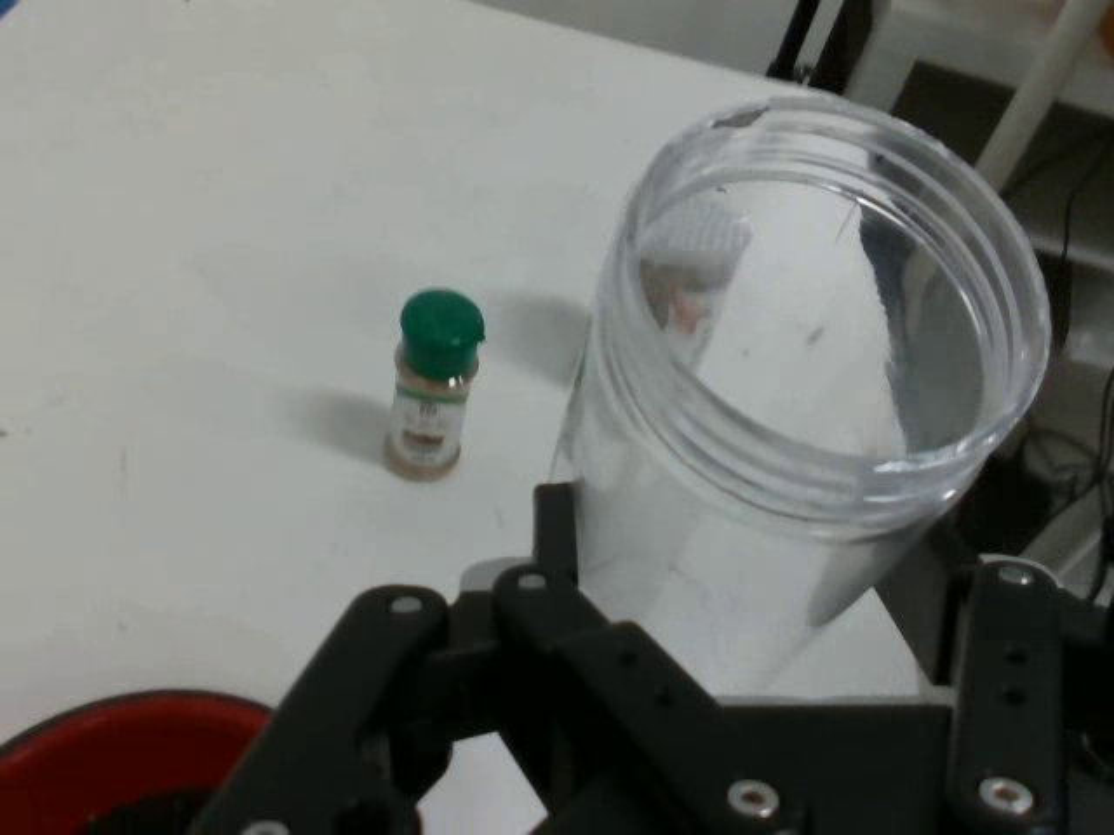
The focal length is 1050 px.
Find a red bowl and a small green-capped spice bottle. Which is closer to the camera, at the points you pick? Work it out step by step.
Red bowl: at (98, 757), depth ≈ 36.3 cm
Small green-capped spice bottle: at (442, 322), depth ≈ 44.8 cm
Comparison: 36.3 < 44.8
Answer: red bowl
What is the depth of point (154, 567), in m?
0.461
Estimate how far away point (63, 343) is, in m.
0.528
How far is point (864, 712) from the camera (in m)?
0.119
